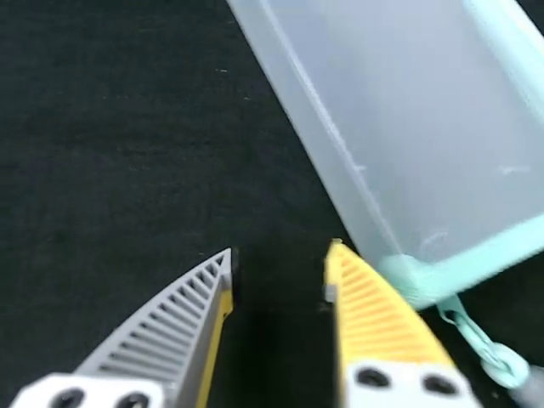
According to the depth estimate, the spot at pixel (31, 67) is 6.5 in from the camera.
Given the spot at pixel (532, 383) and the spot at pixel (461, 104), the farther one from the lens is the spot at pixel (461, 104).
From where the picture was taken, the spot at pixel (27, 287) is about 5.3 in away.
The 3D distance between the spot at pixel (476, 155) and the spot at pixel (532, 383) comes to 3.4 in.
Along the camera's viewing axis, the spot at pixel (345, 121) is 6.4 in out.
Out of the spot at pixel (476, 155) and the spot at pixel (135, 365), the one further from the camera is the spot at pixel (476, 155).
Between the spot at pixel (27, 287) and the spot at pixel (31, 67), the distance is 3.7 in.
